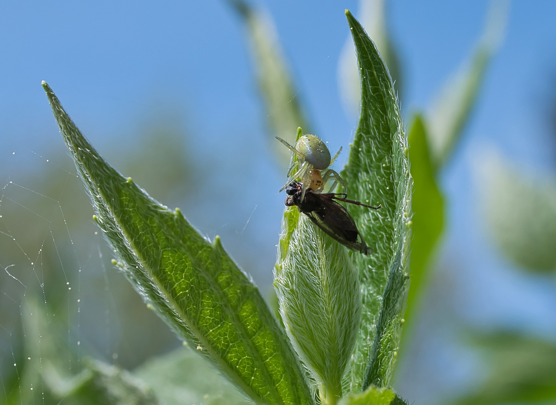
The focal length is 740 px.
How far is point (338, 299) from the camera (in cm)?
5.0
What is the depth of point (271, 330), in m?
0.051
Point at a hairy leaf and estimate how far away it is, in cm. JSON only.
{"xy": [383, 224], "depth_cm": 5.5}
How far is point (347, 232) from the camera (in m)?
0.052
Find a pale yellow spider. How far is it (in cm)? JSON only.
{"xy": [312, 164], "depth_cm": 5.3}
